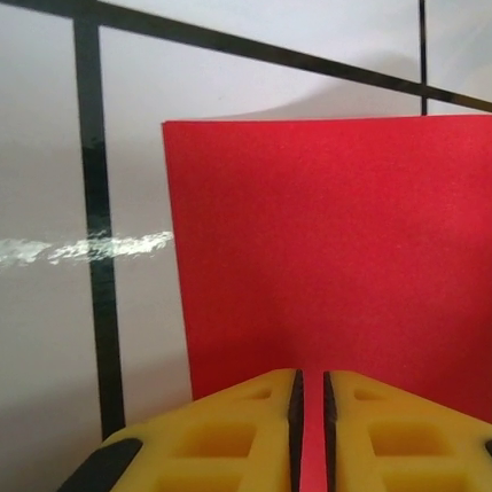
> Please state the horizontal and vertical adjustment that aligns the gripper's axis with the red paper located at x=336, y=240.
Right by 0.2 in, up by 0.9 in.
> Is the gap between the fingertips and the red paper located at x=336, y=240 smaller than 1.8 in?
Yes.
